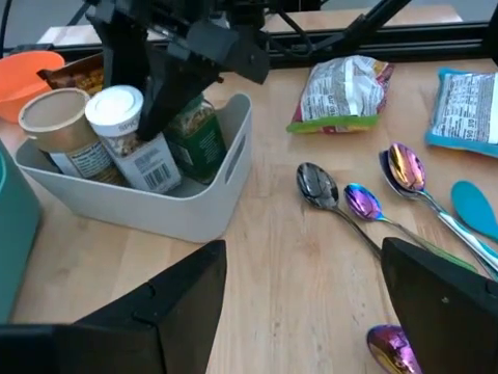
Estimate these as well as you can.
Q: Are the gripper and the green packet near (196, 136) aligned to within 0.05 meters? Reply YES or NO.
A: NO
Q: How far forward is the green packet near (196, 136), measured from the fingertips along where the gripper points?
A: About 21.6 centimeters, forward only.
